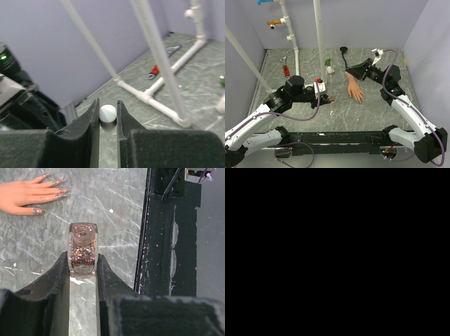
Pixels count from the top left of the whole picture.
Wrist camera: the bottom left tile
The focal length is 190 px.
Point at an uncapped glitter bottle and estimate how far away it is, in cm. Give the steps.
Pixel: (83, 248)
Edge pixels: (68, 250), (98, 250)
Span in pixels = 98 - 68 = 30 px
Real span ≈ 2.0 cm
Distance = focal length · real span / span in pixels = 190 · 2.0 / 30 = 12.7 cm
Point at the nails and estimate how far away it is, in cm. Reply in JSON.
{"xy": [64, 190], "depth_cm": 44.0}
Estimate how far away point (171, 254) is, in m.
0.41
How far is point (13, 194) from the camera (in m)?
0.42
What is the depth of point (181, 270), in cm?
39.7
